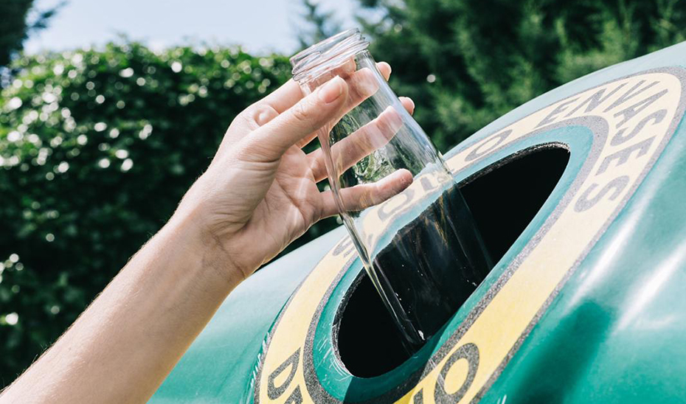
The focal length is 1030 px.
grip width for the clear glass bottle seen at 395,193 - 0.074 m
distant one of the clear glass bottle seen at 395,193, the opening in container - the opening in container
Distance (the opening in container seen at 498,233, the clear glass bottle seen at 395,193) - 0.154 m
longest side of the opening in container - 0.226 m
